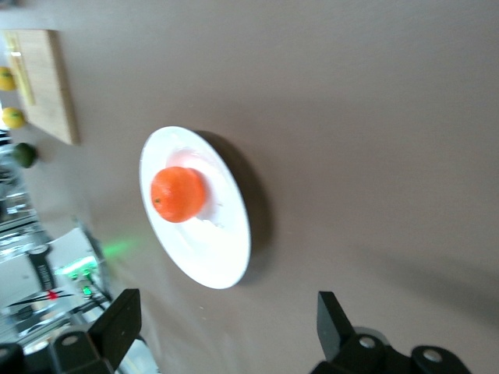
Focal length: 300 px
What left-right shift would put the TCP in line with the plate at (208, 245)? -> left 4.7 centimetres
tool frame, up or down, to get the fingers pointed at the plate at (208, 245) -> down
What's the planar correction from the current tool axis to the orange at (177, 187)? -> left 7.6 centimetres and up 3.8 centimetres
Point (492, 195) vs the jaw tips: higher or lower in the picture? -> higher
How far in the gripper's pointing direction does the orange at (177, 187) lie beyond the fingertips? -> about 20.4 centimetres
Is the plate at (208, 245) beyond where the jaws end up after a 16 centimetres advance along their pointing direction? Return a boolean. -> true
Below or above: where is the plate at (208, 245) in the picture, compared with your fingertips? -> above
